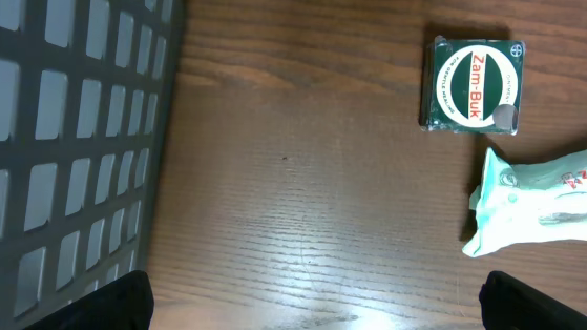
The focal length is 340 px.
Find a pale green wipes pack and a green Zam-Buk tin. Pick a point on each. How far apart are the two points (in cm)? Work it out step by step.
Pale green wipes pack: pixel (568, 198), depth ≈ 22.5 cm
Green Zam-Buk tin: pixel (473, 75), depth ≈ 23.3 cm
Gap in the image plane ≈ 10.4 cm
Depth gap = 23.3 − 22.5 = 0.8 cm
Distance = √(gap in the image plane² + depth gap²) = √(10.4² + 0.8²) = 10.4 cm
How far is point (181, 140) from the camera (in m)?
0.274
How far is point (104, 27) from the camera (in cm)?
16.6
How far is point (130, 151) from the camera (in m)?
0.221
